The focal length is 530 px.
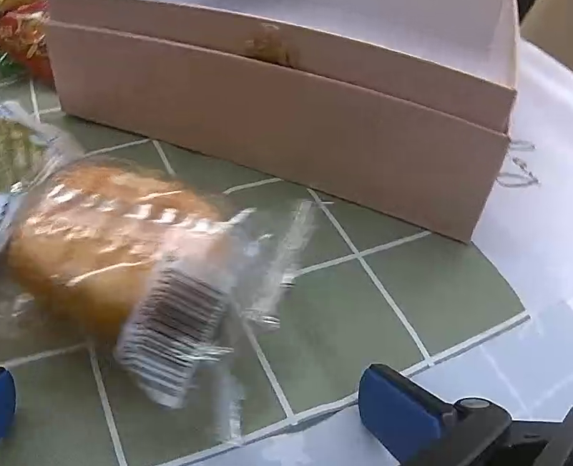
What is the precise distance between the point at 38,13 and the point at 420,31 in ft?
0.790

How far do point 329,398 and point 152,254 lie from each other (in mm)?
71

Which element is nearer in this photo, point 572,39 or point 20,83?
point 20,83

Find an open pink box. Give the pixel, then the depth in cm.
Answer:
(249, 106), 21.0 cm

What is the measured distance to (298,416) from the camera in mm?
151

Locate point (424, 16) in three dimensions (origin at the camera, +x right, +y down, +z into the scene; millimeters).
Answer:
(96, -141, 325)

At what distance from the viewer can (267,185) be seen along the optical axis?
220mm

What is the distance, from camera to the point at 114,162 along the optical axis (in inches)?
8.79

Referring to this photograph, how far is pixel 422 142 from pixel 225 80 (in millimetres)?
80

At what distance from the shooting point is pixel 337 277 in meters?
0.189

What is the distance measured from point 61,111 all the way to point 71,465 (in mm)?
184

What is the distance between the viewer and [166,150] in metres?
0.231

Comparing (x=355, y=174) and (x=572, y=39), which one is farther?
(x=572, y=39)

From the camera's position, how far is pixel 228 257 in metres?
0.134

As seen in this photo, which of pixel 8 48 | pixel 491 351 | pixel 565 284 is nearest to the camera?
pixel 491 351

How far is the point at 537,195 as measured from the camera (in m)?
0.233

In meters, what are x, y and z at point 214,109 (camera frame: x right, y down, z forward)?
(-0.029, -0.052, 0.217)

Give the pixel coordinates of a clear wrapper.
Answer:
[120, 249]

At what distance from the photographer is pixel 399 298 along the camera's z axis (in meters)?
0.185
